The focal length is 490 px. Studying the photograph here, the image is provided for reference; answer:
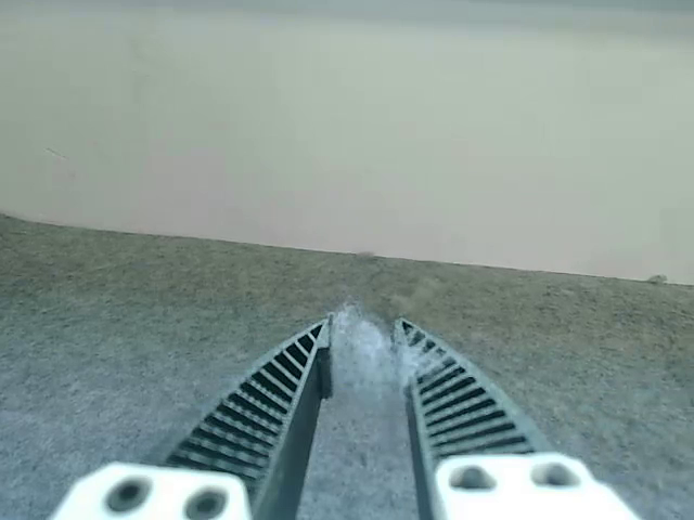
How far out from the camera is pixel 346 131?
42.0 centimetres

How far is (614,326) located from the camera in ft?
1.33

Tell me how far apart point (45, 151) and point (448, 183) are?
36.9 cm

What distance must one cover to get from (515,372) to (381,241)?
169mm

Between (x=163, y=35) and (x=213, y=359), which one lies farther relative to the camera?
(x=163, y=35)

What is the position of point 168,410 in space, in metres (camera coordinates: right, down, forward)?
(-0.110, 0.095, 0.304)

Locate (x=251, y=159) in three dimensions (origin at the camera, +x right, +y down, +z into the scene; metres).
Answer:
(-0.085, -0.086, 0.437)

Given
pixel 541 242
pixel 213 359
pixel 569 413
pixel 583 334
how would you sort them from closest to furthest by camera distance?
pixel 569 413 < pixel 213 359 < pixel 583 334 < pixel 541 242

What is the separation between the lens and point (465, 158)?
16.44 inches

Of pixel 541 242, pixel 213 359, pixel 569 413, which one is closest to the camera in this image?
pixel 569 413

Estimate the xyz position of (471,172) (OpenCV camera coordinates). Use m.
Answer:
(0.107, -0.072, 0.421)

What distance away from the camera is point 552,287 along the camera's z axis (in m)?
0.46

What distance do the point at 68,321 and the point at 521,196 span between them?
386 millimetres

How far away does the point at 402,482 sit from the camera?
26.1 centimetres

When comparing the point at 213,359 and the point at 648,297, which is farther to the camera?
the point at 648,297

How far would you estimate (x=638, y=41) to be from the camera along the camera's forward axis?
36.8 cm

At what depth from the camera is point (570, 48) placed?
37.5cm

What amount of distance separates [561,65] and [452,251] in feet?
0.57

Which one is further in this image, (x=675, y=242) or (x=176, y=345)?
(x=675, y=242)

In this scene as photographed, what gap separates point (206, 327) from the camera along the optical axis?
0.39 metres

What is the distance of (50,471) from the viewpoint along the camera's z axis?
0.849 feet

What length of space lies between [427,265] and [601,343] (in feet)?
0.56

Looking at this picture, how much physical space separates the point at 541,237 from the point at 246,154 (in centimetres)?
27.3
